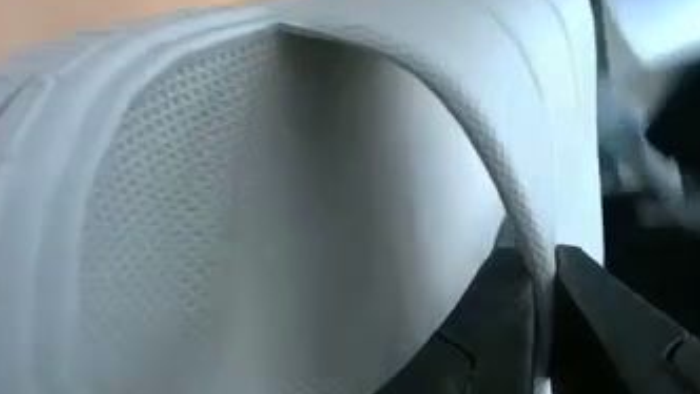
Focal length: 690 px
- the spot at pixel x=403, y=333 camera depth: 5.6 inches.
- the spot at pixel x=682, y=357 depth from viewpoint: 2.5 inches.
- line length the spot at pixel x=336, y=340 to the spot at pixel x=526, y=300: 2.3 inches.
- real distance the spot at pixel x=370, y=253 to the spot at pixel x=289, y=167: 1.1 inches.
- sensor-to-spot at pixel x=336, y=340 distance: 5.2 inches.
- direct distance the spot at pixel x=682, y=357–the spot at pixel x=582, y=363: 0.4 inches.
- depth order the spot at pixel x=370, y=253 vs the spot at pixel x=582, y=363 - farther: The spot at pixel x=370, y=253.
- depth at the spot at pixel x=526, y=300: 3.2 inches.
